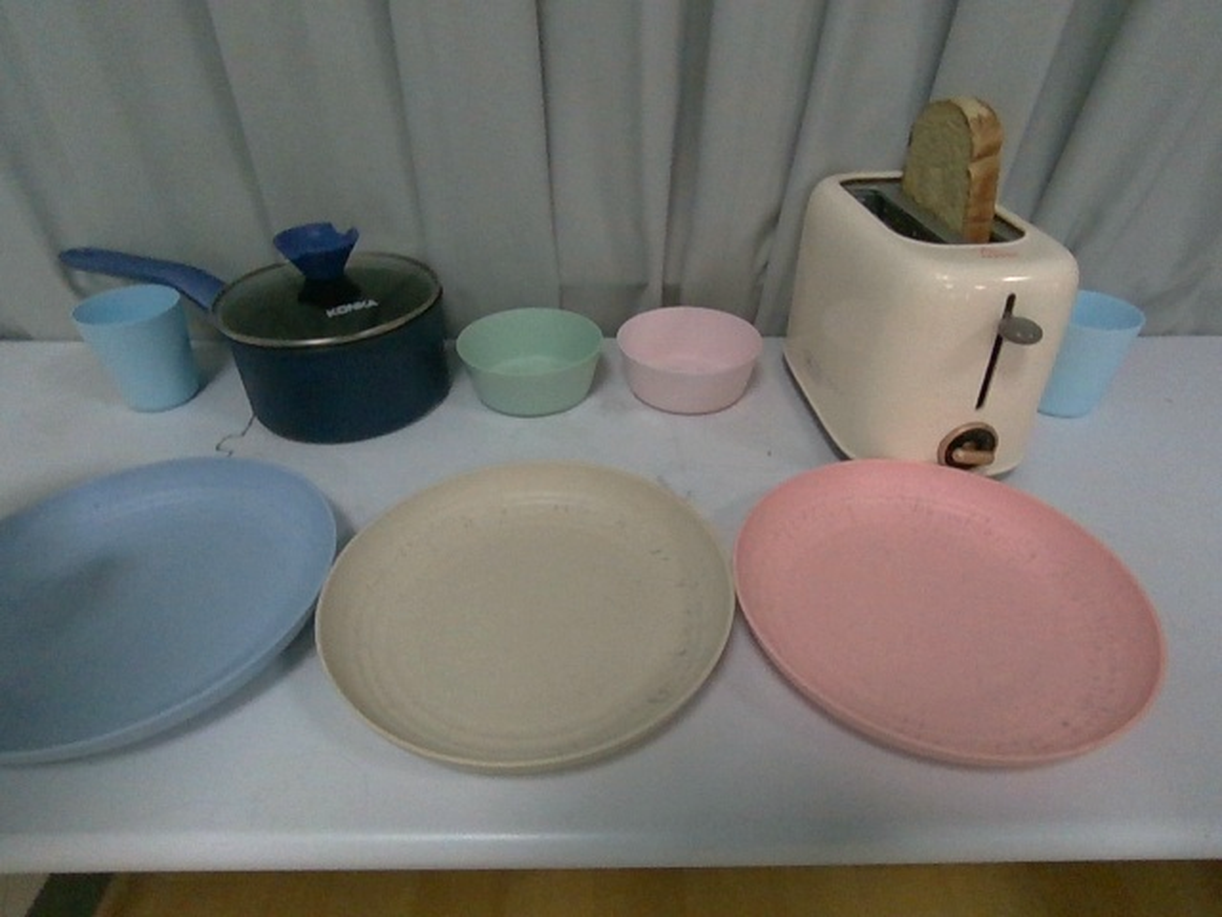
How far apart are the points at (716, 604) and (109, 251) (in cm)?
56.6
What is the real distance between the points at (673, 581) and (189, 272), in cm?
47.4
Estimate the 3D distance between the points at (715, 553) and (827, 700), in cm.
10.5
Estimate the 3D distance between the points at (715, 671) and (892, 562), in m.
0.157
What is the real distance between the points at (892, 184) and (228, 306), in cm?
51.9
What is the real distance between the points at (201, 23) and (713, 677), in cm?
55.6
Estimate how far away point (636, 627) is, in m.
0.425
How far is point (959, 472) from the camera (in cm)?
49.8
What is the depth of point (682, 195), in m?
0.617
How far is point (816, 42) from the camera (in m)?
0.541
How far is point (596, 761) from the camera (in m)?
0.340
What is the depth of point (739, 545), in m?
0.438
